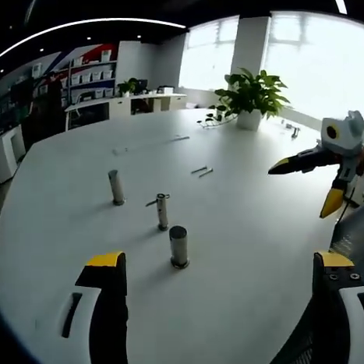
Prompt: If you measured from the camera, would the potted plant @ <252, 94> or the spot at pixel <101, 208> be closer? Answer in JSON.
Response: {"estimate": "spot at pixel <101, 208>"}

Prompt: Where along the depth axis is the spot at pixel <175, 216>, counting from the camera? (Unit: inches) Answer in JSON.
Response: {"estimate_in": 11.0}

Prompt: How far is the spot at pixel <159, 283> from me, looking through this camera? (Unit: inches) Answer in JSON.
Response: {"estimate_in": 7.0}

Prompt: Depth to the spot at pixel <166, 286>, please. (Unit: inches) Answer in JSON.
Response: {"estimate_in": 6.9}

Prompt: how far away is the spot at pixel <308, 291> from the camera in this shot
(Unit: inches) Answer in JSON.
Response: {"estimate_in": 5.5}

